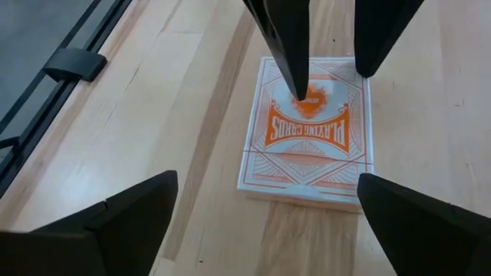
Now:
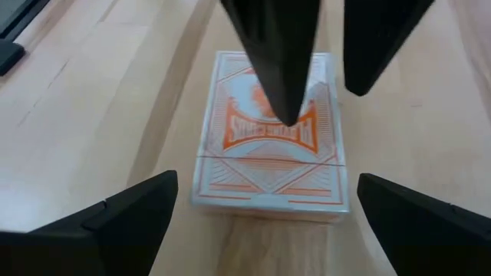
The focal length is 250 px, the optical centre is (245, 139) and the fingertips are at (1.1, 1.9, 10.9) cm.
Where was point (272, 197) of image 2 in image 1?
[305, 188]
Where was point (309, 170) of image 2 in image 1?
[339, 166]
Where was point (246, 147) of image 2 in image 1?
[285, 144]
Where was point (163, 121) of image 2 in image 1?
[216, 118]
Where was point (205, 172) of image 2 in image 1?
[249, 164]
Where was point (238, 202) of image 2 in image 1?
[276, 190]
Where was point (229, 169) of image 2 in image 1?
[269, 162]
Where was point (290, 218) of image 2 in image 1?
[321, 206]
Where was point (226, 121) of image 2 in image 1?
[268, 121]
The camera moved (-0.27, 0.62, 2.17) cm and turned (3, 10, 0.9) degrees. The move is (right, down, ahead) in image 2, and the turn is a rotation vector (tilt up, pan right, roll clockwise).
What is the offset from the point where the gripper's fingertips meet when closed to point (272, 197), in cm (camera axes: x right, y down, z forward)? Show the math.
Match in image 1: (305, 188)
Lens distortion: small
With the camera's turn undone = (305, 188) rotated by (-3, -10, -0.9) degrees = (262, 200)
Disparity in x = 262 - 272 = -10 px
Pixels from centre = 262 - 245 = 17 px
Depth = (focal length · move right - pixels from centre · move ahead) / disparity = (250 · (-0.27) - 17 · 2.17) / (-10) = (-67.5 - 36.89) / (-10) = -104.39 / (-10) = 10.4 cm
Right of the camera = (x - centre x) · depth / focal length = (272 - 245) · 10.4 / 250 = 1.1 cm
Down from the camera = (y - centre y) · depth / focal length = (197 - 139) · 10.4 / 250 = 2.4 cm
From the fingertips = (right, down, depth) - fingertips = (1.1, 2.4, 10.4) - (1.1, 1.9, 10.9) = (0.0, 0.5, -0.5) cm
Is that point where the fingertips would close? yes
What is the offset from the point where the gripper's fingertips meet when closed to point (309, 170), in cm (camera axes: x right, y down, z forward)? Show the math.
Match in image 1: (339, 166)
Lens distortion: small
With the camera's turn undone = (339, 166) rotated by (-3, -10, -0.9) degrees = (293, 177)
Disparity in x = 293 - 309 = -16 px
Pixels from centre = 293 - 245 = 48 px
Depth = (focal length · move right - pixels from centre · move ahead) / disparity = (250 · (-0.27) - 48 · 2.17) / (-16) = (-67.5 - 104.16) / (-16) = -171.66 / (-16) = 10.7 cm
Right of the camera = (x - centre x) · depth / focal length = (309 - 245) · 10.7 / 250 = 2.7 cm
Down from the camera = (y - centre y) · depth / focal length = (170 - 139) · 10.7 / 250 = 1.3 cm
From the fingertips = (right, down, depth) - fingertips = (2.7, 1.3, 10.7) - (1.1, 1.9, 10.9) = (1.6, -0.6, -0.2) cm
Is that point where the fingertips would close? yes
